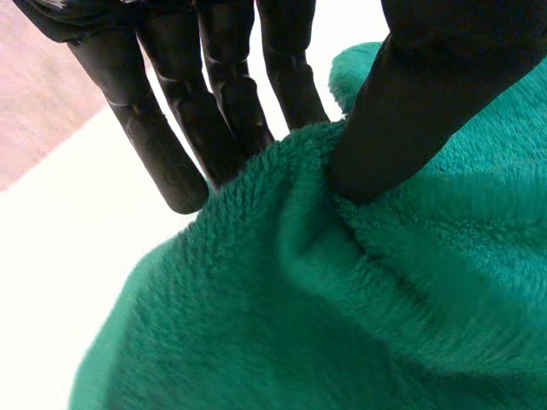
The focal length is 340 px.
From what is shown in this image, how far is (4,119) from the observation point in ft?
1.734

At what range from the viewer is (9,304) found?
0.305 meters

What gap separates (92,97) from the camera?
1.916ft

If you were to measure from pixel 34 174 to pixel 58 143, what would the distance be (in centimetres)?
7.1

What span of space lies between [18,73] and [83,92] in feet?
0.294

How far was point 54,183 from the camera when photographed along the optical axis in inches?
18.14

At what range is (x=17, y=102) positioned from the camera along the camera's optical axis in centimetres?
52.9

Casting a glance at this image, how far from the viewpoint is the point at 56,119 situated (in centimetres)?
56.7

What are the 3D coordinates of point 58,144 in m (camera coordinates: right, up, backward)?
(-0.377, 0.110, -0.581)

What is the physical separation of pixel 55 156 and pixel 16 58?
0.502 feet

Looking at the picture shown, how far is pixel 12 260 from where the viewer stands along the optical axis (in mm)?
365

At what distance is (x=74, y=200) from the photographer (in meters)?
0.384

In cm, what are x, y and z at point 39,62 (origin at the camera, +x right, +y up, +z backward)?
(-37.1, 23.0, -52.6)

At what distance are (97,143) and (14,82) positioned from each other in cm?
19.0

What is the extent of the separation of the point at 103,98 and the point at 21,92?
118mm

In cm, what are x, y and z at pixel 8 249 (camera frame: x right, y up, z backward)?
(-31.0, -4.9, -38.8)

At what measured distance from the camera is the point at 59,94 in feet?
1.822
